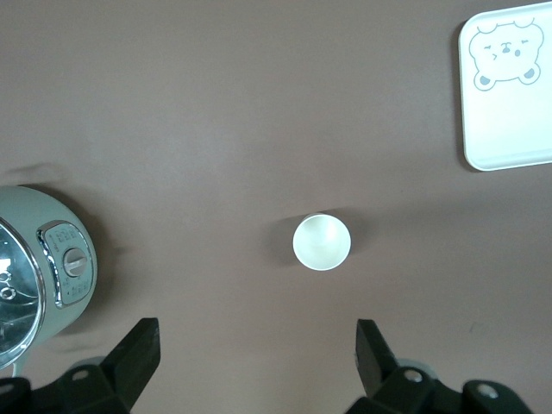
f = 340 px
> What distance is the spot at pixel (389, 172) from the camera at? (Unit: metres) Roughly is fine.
The camera is 0.51 m from the spot at pixel (389, 172).
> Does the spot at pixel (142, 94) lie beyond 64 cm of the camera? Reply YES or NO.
NO
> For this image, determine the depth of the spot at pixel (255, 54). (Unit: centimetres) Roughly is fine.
It's roughly 49 cm from the lens.
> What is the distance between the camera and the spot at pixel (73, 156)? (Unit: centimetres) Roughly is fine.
Looks like 53 cm.
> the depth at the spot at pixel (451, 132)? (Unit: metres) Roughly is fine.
Roughly 0.50 m from the viewpoint.
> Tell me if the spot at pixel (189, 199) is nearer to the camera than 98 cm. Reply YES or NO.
YES
